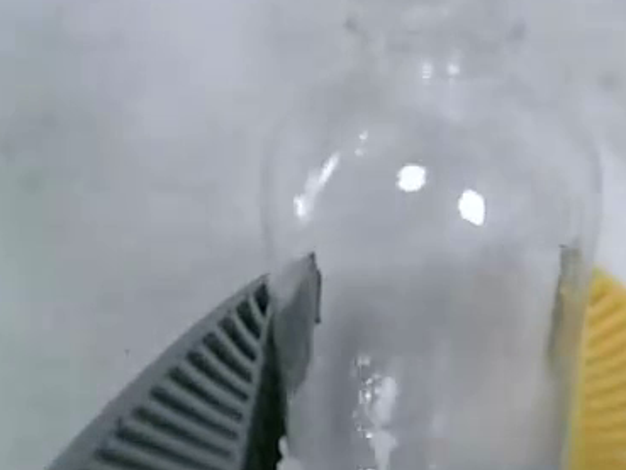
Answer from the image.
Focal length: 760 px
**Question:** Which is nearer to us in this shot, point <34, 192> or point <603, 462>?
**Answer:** point <603, 462>

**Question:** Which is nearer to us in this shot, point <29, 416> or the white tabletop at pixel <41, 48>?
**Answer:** white tabletop at pixel <41, 48>

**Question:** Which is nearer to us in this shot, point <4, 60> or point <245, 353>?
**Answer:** point <245, 353>

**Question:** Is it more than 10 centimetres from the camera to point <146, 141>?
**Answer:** yes

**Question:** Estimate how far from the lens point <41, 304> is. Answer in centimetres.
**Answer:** 18.1

